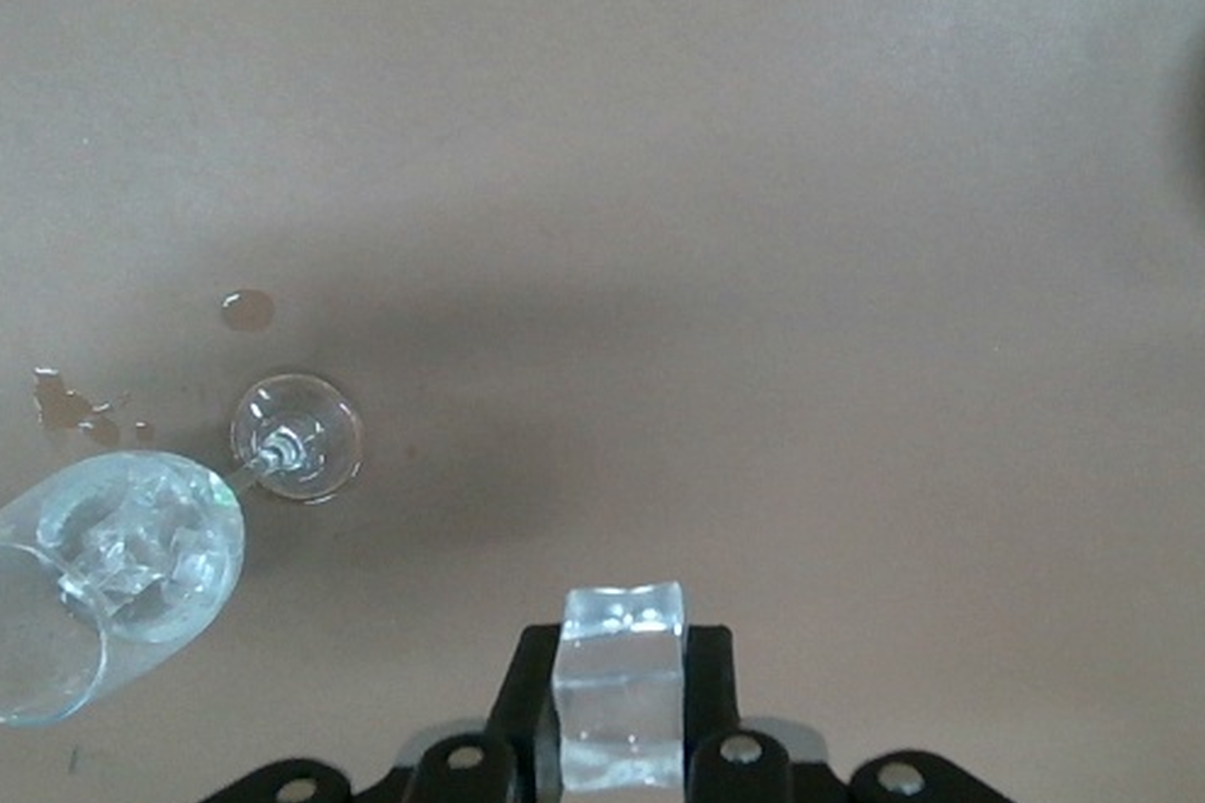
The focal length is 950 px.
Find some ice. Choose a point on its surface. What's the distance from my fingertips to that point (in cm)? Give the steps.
Where the fingertips would meet: pixel (625, 677), depth ≈ 16.4 cm
Ice: pixel (619, 648), depth ≈ 14.4 cm
Forward = object depth - fingertip depth = 14.4 - 16.4 = -2.0 cm
Right of the fingertips ≈ 0.0 cm
Down from the fingertips ≈ -1.2 cm
Distance = √(forward² + right² + down²) = √((-2.0)² + 0.0² + (-1.2)²) = 2.3 cm
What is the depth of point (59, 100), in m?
0.450
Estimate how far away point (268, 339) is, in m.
0.468
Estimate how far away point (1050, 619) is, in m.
0.471
